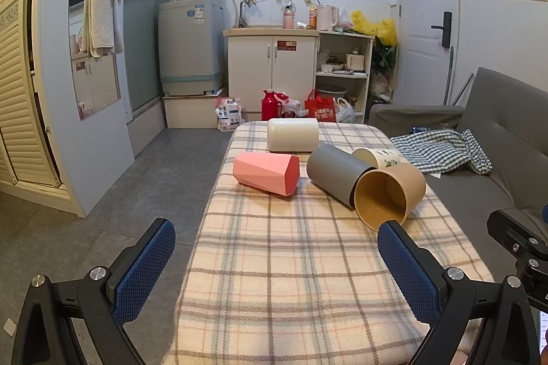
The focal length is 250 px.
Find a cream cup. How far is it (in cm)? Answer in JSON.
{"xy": [293, 135], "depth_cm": 49.3}
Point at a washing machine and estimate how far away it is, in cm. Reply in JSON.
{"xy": [191, 45], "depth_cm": 171.0}
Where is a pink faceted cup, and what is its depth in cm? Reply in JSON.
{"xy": [267, 173], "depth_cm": 36.6}
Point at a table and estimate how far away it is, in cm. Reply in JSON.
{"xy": [285, 297], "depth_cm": 22.7}
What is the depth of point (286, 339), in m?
0.18
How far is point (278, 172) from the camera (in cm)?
35.6
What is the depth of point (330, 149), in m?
0.39
